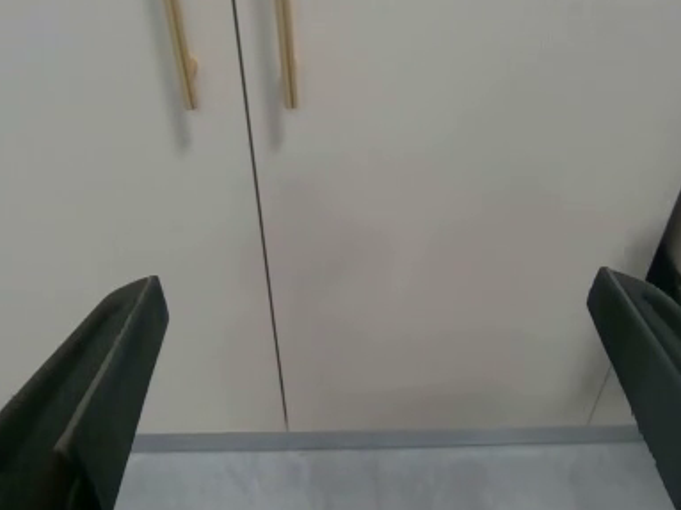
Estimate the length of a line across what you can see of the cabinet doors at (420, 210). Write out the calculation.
Physical size: about 38.8 cm
Endpoints: (267, 210), (669, 210)
Apparent size = 669 - 267 = 402 px
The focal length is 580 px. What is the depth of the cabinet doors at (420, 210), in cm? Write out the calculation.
Distance from the camera = focal length * physical size / apparent size = 580 * 38.8 / 402 = 56.0 cm
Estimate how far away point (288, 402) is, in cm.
72.2
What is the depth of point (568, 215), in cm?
56.0
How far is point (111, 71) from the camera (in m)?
0.461
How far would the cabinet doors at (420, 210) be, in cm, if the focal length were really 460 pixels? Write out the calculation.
Distance from the camera = focal length * physical size / apparent size = 460 * 38.8 / 402 = 44.4 cm
